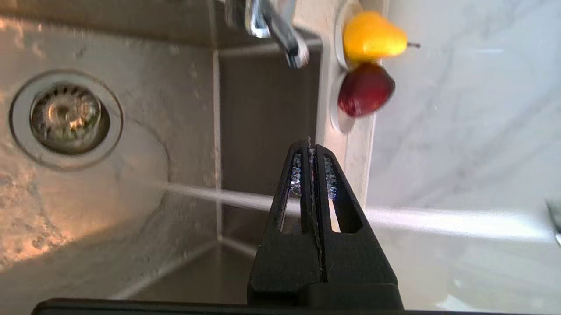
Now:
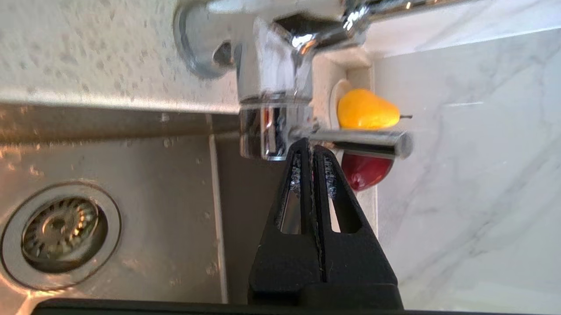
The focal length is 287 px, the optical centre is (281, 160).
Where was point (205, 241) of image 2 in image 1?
[203, 155]
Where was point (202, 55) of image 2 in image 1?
out of view
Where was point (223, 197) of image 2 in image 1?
[223, 115]
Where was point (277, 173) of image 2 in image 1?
[277, 93]
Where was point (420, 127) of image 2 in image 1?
[428, 58]
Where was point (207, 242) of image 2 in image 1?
[206, 156]
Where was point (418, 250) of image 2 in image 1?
[405, 184]
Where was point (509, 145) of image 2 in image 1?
[515, 84]
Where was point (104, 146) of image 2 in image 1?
[105, 40]
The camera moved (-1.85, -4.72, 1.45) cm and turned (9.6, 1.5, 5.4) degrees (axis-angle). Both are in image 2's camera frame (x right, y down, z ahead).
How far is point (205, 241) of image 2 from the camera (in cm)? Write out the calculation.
Same point in image 1: (203, 155)
Lens distortion: small
Corrected for the turn = (203, 155) rotated by (-9.6, -1.5, -5.4) degrees = (196, 211)
Disparity in y = 211 − 241 = -30 px
Pixels from centre = 211 − 160 = 51 px
Depth = (focal length × move down − pixels from centre × move ahead) / disparity = (287 × (-4.72) − 51 × 1.45) / (-30) = (-1354.64 − 73.95) / (-30) = -1428.59 / (-30) = 47.6 cm
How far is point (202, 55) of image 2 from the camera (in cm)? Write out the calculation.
Same point in image 1: out of view, so can't triangulate
Estimated depth ≈ 17.5 cm
